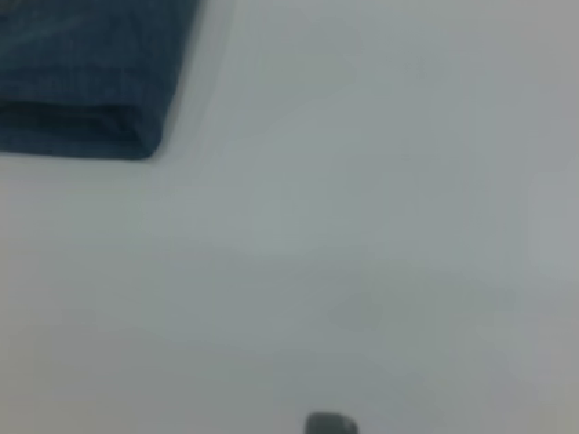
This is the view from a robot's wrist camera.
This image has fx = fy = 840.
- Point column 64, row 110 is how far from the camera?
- The camera is 51 centimetres from point column 64, row 110.
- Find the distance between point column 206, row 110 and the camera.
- 53 centimetres, roughly.
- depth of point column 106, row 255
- Depth: 47 centimetres.
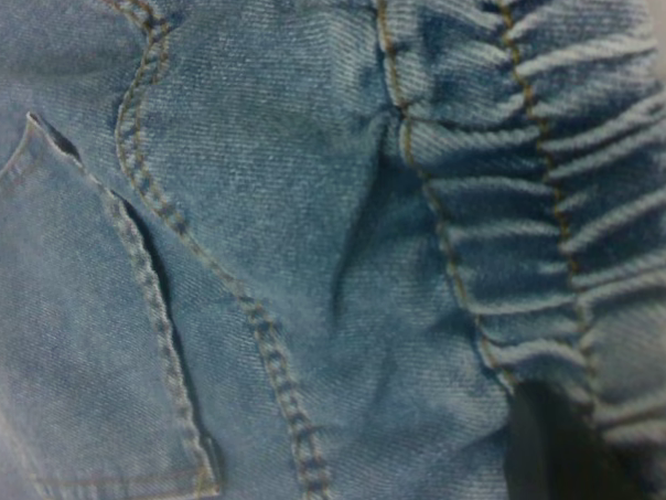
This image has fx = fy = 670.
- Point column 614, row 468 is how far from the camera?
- The camera is 10 centimetres from point column 614, row 468.
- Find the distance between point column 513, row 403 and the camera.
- 12 centimetres, roughly.
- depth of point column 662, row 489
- Depth: 9 centimetres.
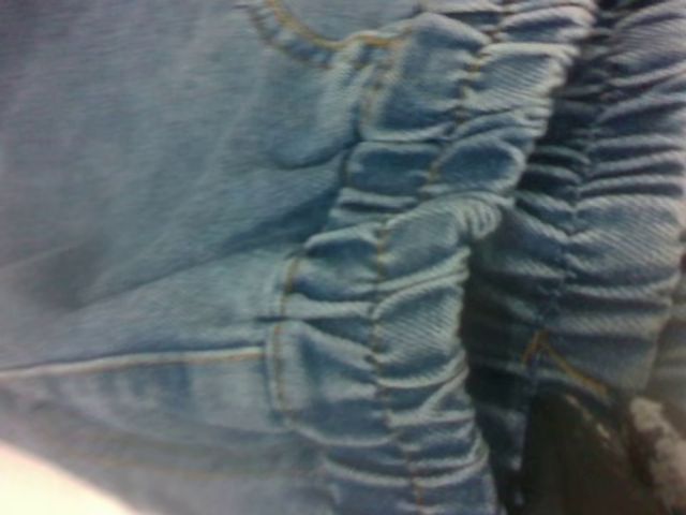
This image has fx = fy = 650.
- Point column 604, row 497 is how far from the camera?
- The camera is 9 centimetres from point column 604, row 497.
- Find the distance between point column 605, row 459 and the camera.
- 10 centimetres, roughly.
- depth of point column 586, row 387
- Depth: 16 centimetres.
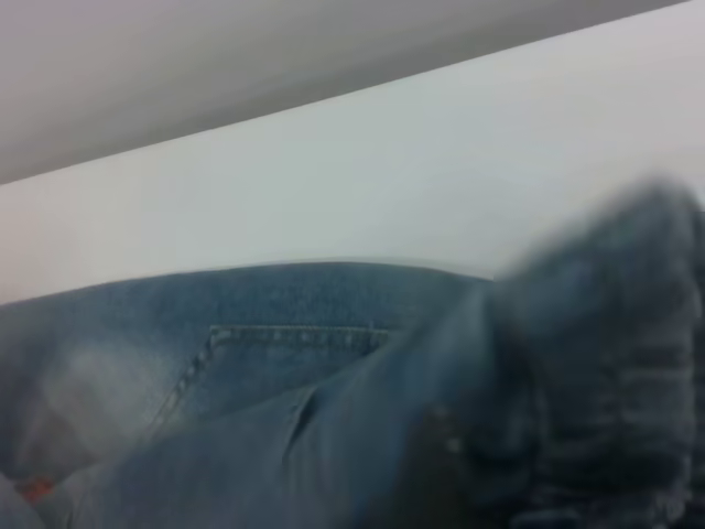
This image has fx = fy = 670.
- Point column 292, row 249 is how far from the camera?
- The camera is 36 centimetres from point column 292, row 249.
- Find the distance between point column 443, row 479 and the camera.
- 10 centimetres, roughly.
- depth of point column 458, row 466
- Depth: 10 centimetres.
